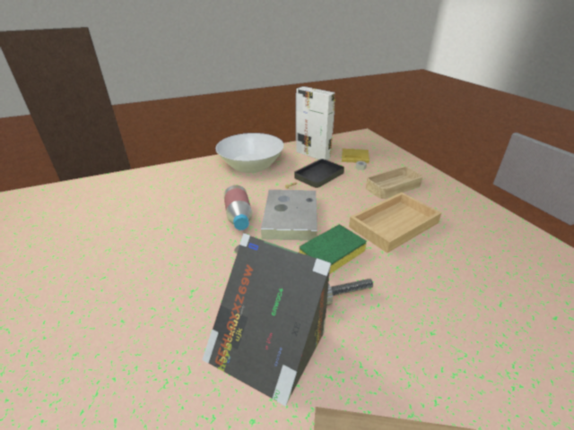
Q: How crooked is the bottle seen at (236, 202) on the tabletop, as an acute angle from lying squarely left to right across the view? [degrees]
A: 77°.
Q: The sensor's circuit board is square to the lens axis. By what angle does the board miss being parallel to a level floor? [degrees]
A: 55°.
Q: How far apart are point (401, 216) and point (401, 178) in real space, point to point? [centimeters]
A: 17.6 centimeters.
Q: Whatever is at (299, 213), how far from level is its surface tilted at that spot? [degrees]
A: 0°.
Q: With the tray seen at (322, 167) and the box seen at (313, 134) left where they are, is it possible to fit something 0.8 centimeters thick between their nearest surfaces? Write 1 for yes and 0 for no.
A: 1
